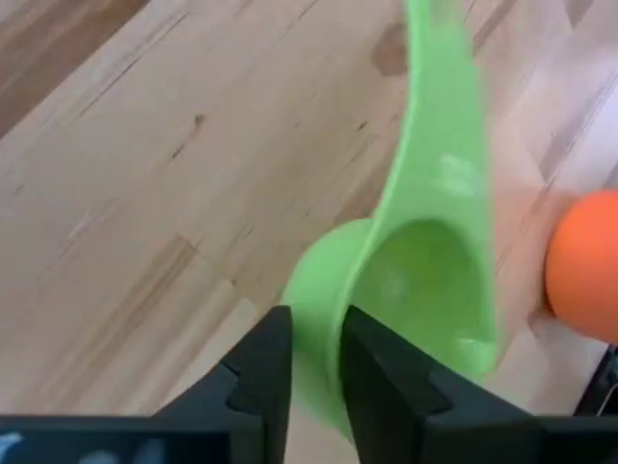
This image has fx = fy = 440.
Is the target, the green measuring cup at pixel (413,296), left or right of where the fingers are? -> right
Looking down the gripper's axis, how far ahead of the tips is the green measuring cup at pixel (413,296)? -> 1.2 inches
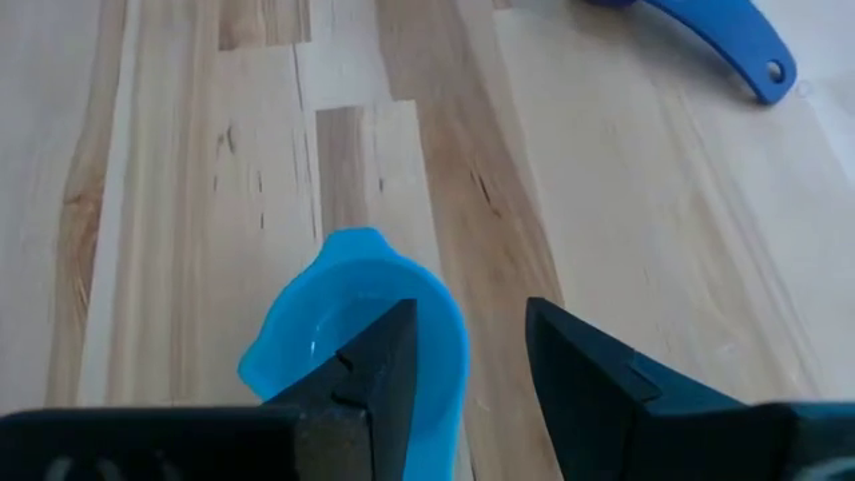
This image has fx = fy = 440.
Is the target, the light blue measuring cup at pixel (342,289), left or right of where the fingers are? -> left
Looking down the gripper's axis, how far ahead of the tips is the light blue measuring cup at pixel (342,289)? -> 1.1 inches
